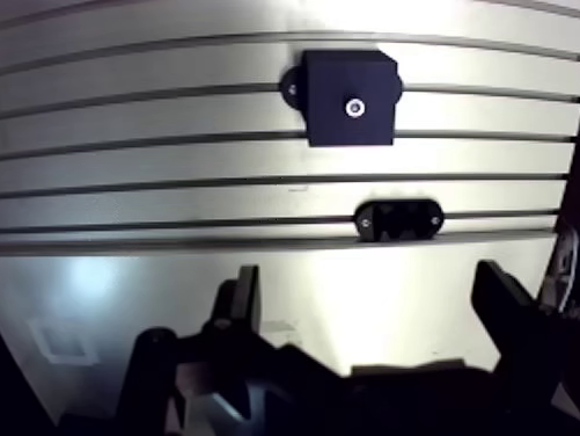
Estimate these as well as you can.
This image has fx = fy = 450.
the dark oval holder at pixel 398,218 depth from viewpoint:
48.0 cm.
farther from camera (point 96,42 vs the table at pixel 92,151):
The table at pixel 92,151.
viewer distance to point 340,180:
47.4 cm.
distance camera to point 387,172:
46.6 cm.
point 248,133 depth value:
44.7 cm.
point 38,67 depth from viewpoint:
39.3 cm.
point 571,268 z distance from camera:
51.6 cm.
